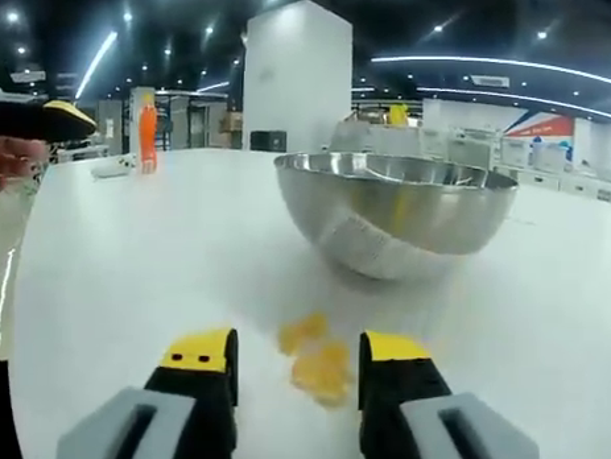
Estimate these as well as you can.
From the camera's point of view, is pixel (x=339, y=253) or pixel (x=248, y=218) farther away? pixel (x=248, y=218)
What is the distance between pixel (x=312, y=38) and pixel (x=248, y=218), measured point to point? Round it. approx. 315 cm
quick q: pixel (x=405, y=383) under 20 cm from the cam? yep
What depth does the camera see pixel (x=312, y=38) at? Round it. approx. 267 cm
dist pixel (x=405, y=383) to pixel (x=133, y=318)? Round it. approx. 18 cm
